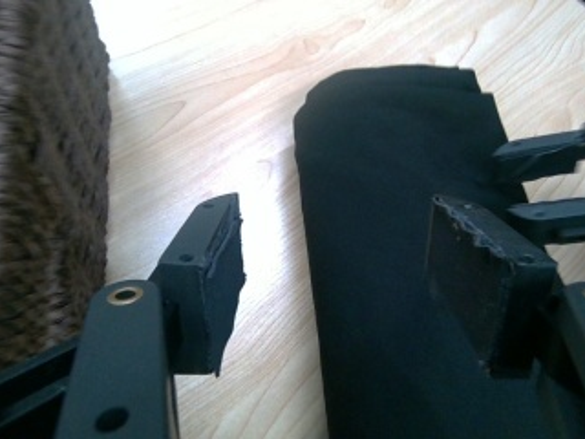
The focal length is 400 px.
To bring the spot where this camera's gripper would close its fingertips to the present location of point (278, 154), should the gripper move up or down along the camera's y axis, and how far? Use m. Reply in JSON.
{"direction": "up", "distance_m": 0.047}

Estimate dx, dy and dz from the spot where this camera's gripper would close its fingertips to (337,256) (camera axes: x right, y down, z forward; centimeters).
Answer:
(1.3, 1.2, 9.9)

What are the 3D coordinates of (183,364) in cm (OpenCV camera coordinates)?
(-2.2, 2.9, 8.0)

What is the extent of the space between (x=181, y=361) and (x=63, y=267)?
0.071 m

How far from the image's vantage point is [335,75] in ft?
0.818

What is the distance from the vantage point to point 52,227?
121 millimetres

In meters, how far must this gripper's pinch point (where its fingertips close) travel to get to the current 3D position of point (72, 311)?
0.082

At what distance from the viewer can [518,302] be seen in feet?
0.231

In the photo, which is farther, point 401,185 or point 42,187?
point 401,185

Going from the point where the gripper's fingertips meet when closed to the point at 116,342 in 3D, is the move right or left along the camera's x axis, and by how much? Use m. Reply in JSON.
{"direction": "left", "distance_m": 0.038}

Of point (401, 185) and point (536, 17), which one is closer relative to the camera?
point (401, 185)

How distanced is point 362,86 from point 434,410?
0.609 ft

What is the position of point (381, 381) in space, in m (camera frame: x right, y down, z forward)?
(0.043, 0.078, 0.191)

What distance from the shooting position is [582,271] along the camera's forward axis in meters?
0.254

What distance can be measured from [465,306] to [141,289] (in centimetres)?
6.7

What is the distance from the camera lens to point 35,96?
11.4 centimetres

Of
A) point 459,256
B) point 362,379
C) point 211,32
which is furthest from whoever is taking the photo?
point 211,32

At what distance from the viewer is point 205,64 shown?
0.263 metres

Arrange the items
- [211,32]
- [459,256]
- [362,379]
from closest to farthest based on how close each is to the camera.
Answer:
[459,256]
[362,379]
[211,32]

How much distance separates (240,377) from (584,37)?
42.5 centimetres

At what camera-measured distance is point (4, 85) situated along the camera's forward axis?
0.102 metres

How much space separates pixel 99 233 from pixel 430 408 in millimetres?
178

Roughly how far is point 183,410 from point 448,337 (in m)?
0.135

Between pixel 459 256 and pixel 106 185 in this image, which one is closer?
pixel 459 256

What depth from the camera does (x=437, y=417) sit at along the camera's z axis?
0.190 meters

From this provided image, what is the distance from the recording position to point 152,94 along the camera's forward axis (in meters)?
0.245

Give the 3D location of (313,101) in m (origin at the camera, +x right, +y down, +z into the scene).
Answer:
(0.013, -0.072, 0.242)
